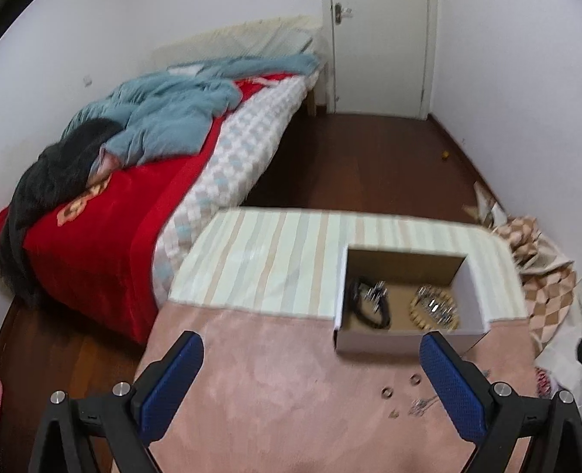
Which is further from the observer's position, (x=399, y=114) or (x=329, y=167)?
(x=399, y=114)

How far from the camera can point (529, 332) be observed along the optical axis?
0.263 m

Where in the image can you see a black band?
(366,308)

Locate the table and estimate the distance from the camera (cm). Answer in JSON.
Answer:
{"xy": [265, 261], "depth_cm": 42.7}

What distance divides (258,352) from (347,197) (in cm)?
105.7

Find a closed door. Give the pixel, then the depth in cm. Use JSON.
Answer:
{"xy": [377, 37], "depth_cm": 162.9}

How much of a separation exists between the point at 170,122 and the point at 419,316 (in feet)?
2.574

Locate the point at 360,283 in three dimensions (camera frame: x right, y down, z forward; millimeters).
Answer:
(100, 68, 371)

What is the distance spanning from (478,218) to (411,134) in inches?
50.31

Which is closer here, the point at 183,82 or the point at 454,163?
the point at 183,82

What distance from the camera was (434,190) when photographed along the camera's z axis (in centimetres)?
126.8

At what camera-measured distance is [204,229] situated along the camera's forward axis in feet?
1.678

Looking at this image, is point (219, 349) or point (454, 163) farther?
point (454, 163)

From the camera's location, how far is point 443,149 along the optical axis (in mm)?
1605

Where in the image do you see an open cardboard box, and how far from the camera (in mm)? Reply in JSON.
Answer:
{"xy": [412, 341], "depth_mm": 255}

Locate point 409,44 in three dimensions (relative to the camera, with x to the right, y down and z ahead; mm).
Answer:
(931, -1619, 1599)

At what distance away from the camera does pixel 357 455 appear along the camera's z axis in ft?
0.684

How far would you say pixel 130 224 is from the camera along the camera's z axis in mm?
452

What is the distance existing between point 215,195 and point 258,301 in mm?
295

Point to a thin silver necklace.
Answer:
(422, 405)

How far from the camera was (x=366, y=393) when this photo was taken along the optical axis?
26.2cm

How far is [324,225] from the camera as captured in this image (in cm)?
47.4

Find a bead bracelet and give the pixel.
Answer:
(435,308)
